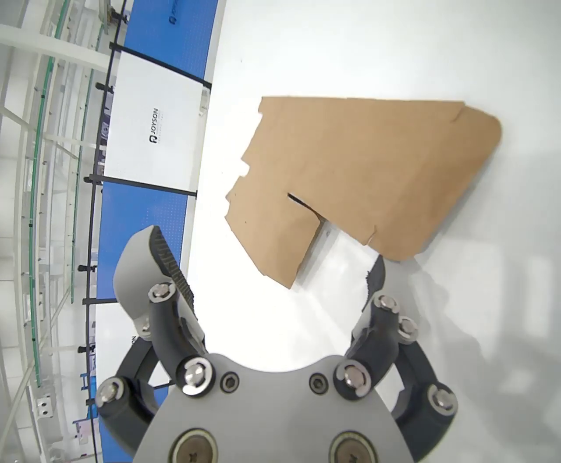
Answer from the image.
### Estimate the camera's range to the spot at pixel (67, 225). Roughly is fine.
About 377 centimetres.

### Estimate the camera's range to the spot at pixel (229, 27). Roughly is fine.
About 38 centimetres.

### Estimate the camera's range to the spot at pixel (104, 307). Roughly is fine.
About 215 centimetres.

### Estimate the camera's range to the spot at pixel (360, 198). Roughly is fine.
About 13 centimetres.

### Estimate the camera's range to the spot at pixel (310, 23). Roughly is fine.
About 19 centimetres.

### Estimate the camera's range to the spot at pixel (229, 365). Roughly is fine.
About 6 centimetres.

